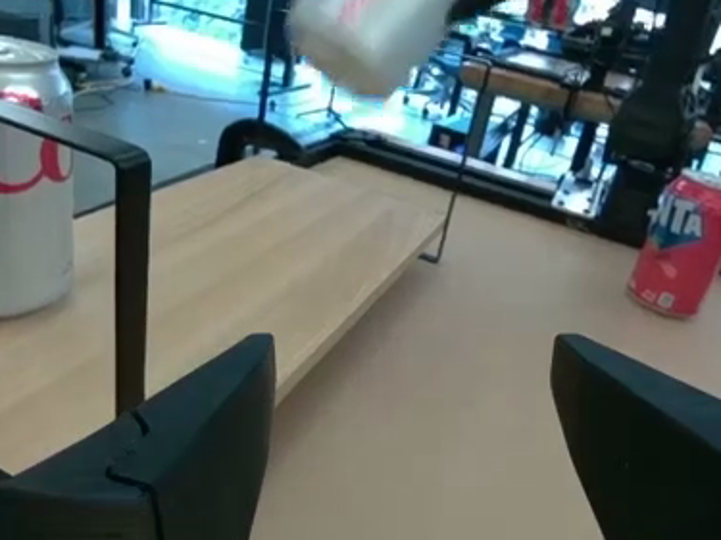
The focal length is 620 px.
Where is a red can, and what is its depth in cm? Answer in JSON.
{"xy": [704, 200], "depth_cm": 51.1}
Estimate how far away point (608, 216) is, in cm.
70.8
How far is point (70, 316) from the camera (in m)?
0.321
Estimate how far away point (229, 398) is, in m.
0.080
